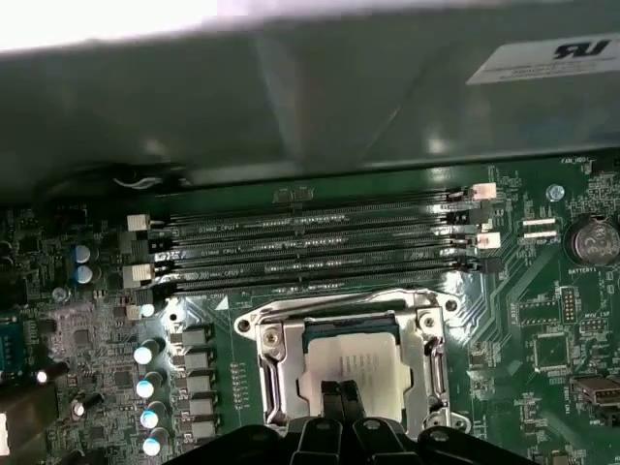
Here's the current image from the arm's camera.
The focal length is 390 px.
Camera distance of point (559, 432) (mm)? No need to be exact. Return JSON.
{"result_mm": 176}

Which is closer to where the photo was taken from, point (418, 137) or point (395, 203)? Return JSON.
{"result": "point (418, 137)"}

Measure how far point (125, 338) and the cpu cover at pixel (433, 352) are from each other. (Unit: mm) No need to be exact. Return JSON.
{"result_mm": 139}

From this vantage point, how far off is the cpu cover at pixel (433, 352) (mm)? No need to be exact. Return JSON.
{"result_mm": 169}

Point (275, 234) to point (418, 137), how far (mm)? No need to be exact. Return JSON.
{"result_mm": 76}

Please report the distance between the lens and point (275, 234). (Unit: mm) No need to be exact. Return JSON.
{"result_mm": 171}

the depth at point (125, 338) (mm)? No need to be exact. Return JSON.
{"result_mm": 174}

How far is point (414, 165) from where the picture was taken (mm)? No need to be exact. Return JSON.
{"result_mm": 167}

